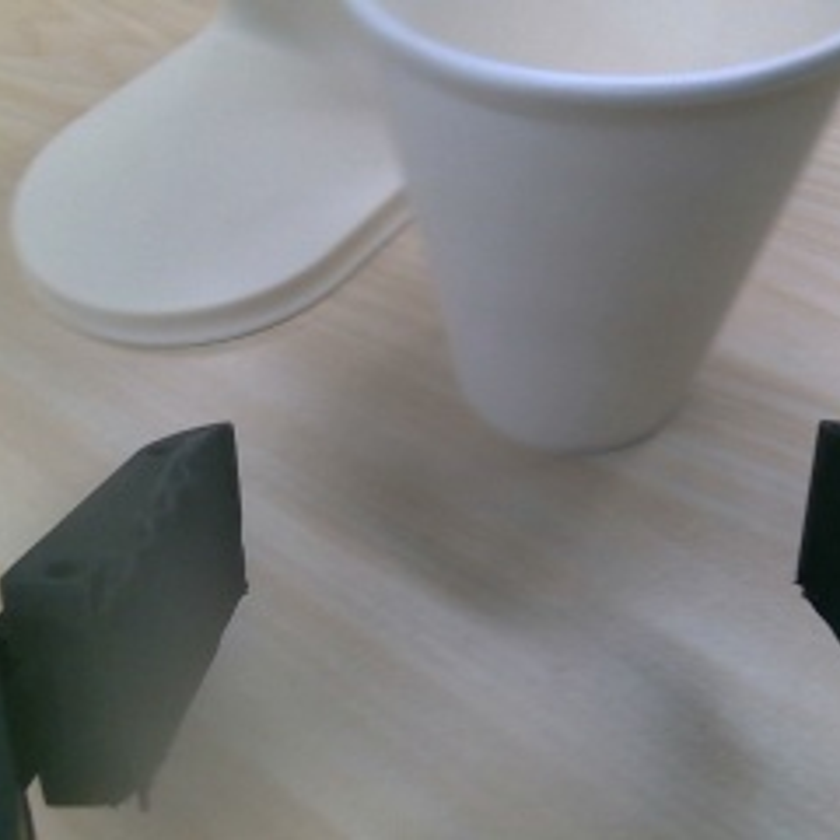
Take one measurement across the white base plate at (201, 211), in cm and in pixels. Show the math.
Actual size ≈ 10.3 cm
Opposite edges: (61, 305), (359, 95)
Size in pixels = √((359 − 61)² + (305 − 95)²) = 365 px
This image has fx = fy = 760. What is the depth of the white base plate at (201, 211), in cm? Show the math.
Depth = focal length × actual size / size in pixels = 760 × 10.3 / 365 = 21.4 cm
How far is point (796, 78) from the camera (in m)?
0.084
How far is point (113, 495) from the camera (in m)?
0.077
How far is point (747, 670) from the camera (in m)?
0.134
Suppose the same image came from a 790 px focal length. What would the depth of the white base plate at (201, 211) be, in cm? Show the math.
Depth = focal length × actual size / size in pixels = 790 × 10.3 / 365 = 22.3 cm
